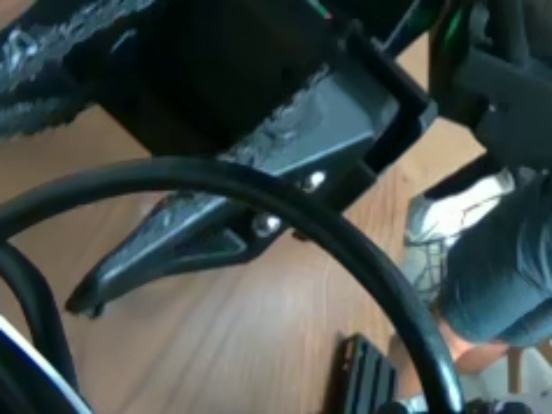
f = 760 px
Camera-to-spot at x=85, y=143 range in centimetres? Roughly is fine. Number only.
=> 62
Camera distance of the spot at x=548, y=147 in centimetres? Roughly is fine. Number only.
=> 27
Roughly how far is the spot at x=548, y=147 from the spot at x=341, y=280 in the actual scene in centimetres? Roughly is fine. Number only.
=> 51
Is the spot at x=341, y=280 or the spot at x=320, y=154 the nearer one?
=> spot at x=320, y=154
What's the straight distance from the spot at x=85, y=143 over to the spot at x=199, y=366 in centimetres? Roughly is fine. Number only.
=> 19
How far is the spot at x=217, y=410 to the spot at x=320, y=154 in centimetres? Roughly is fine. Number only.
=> 41
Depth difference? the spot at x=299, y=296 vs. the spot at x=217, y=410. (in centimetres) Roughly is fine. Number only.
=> 14
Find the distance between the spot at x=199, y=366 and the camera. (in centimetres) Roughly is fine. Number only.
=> 58
